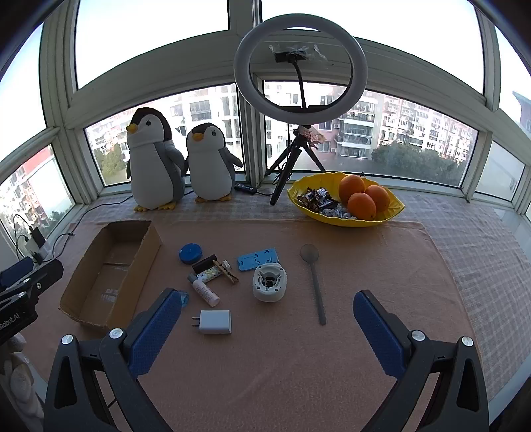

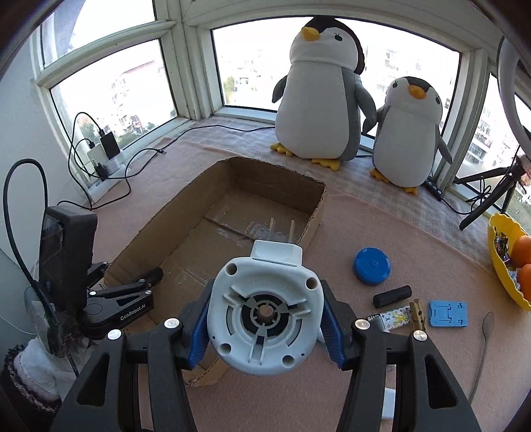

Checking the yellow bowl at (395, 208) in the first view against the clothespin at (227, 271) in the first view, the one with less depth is the clothespin.
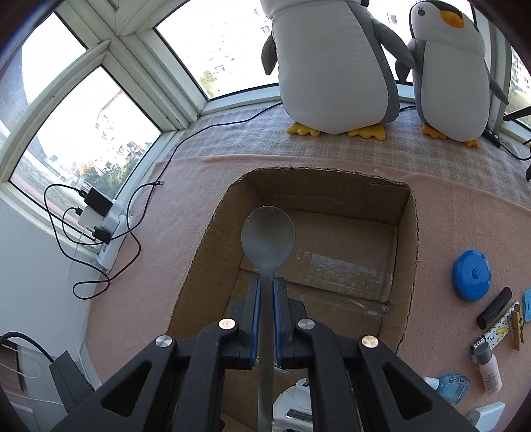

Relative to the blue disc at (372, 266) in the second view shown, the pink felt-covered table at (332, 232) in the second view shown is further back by 5 centimeters.
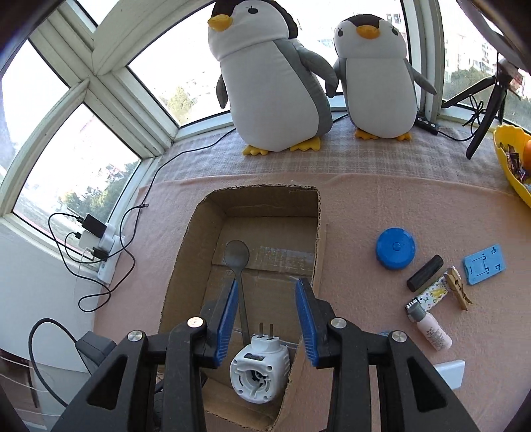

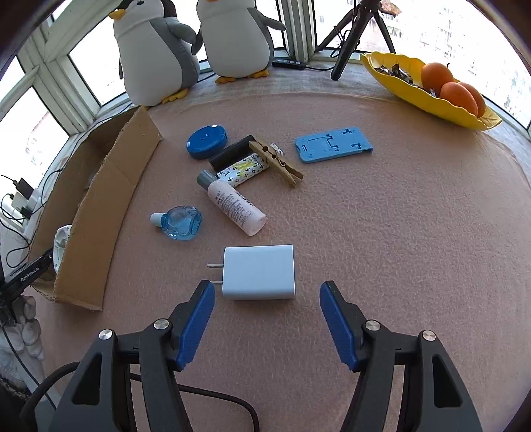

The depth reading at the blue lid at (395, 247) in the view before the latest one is 20 centimeters.
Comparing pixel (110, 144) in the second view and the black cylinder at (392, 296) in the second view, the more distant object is pixel (110, 144) in the second view.
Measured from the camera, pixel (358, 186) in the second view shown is 34 centimeters away.
